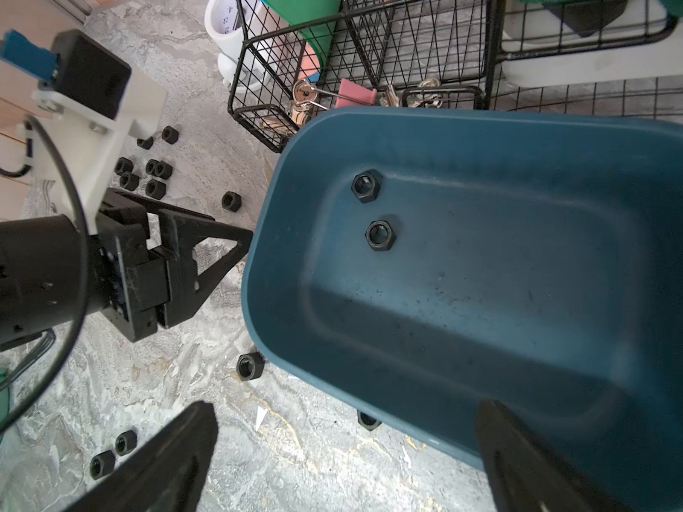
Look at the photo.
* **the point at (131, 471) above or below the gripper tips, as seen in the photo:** below
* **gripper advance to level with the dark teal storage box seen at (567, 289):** 9cm
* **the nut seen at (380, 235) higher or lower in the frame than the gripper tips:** higher
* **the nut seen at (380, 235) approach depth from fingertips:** 15cm
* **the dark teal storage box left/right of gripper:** right
